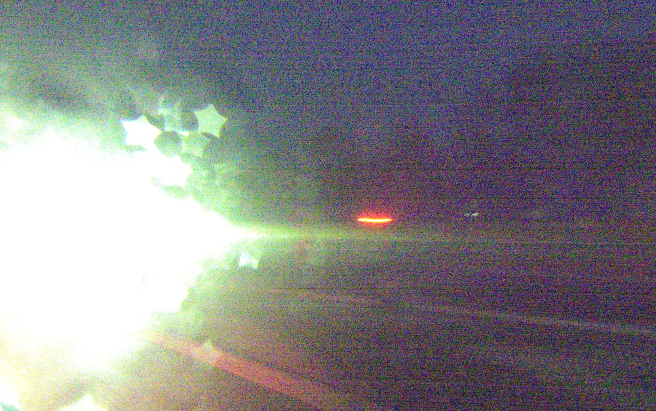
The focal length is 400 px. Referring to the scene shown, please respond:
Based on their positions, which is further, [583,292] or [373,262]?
[373,262]

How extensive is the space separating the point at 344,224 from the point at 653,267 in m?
13.6

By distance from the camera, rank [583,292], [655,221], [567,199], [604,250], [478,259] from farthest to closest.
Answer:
[567,199]
[655,221]
[604,250]
[478,259]
[583,292]

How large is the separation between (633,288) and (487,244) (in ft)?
25.9

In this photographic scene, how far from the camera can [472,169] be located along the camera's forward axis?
49.7m

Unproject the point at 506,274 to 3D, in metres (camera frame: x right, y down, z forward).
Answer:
(3.80, 1.43, 8.57)

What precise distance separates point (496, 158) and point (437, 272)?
48087mm

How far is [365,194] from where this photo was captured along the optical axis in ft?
5.80

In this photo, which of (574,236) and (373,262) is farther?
(574,236)

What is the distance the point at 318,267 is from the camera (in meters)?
10.3

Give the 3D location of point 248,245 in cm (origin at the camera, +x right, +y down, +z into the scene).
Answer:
(-349, 168, 1767)

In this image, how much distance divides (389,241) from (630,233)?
348 inches

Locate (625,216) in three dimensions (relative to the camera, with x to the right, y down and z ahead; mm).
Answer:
(10847, 382, 14607)

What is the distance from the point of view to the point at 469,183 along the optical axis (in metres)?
50.8

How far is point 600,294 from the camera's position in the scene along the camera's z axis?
21.3ft

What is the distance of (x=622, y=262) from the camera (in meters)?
9.64

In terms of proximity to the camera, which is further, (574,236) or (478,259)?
(574,236)

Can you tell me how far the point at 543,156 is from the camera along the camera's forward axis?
42610 millimetres

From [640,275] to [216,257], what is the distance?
36.7 ft

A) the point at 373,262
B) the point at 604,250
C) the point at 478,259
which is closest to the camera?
the point at 478,259

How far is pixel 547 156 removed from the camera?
42483 millimetres

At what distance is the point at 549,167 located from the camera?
41.3 m

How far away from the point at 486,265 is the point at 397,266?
216cm
